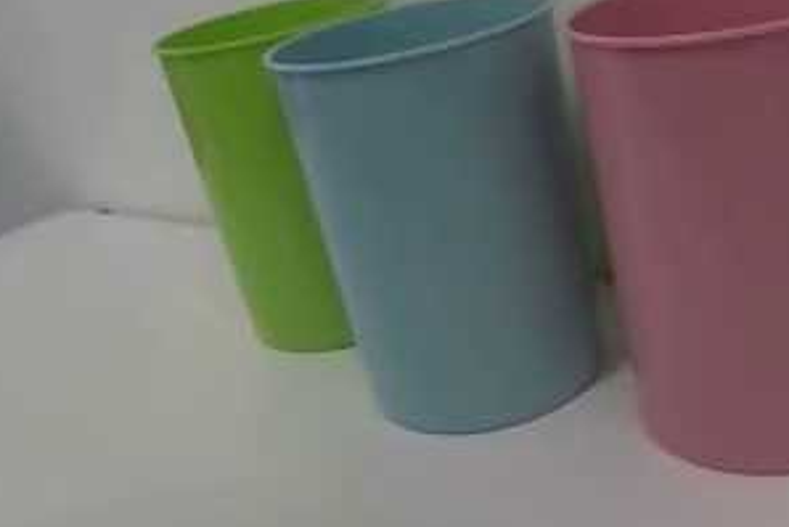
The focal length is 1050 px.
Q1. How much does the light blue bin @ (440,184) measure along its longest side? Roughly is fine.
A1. About 266 mm

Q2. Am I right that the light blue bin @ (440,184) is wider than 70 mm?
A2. Yes

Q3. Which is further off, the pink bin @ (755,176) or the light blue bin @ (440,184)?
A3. The light blue bin

